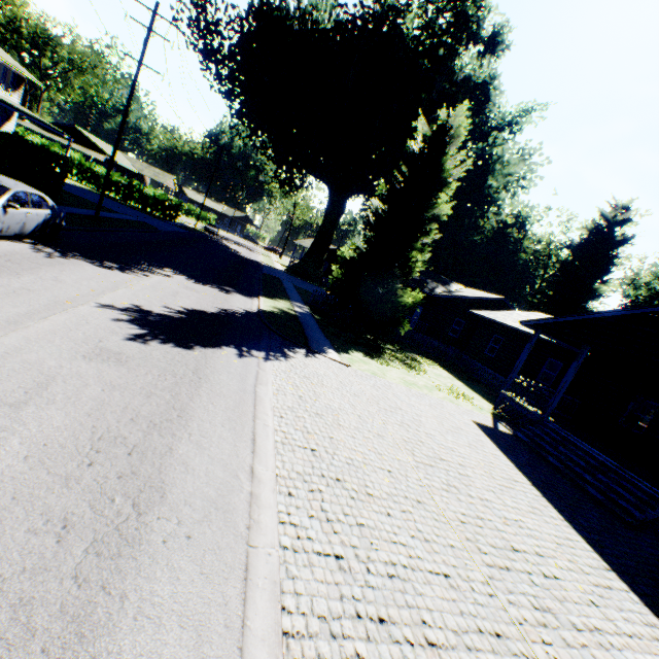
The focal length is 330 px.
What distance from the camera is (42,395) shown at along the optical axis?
4555mm

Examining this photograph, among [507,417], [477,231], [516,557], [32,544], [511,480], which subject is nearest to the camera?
[32,544]

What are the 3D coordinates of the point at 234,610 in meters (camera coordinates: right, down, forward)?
(-0.87, 2.57, 3.02)

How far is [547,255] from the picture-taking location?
159ft

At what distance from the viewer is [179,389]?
6152 mm

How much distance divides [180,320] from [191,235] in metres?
31.1

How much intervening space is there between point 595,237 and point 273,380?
50.1 m

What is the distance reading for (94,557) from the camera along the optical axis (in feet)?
9.71

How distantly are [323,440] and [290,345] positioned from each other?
19.2 feet

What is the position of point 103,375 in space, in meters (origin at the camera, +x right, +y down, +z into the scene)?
(-3.83, 0.78, 5.59)

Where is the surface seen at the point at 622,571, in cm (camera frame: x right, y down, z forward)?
(598, 495, 672)

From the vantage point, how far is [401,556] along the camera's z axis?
14.7 ft

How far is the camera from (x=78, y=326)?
22.3 feet

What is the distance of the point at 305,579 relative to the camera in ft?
11.8

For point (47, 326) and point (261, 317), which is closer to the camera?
point (47, 326)

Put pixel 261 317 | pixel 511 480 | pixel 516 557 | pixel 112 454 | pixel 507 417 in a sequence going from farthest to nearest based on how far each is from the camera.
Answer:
pixel 507 417 > pixel 261 317 > pixel 511 480 > pixel 516 557 > pixel 112 454

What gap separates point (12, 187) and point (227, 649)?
12.8 m

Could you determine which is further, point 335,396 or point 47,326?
point 335,396

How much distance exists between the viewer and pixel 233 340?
9.96 metres

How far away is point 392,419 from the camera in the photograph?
938 centimetres

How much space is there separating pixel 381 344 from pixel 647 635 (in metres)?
16.6

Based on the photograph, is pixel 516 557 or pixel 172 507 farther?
pixel 516 557

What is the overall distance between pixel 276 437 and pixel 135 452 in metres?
2.34
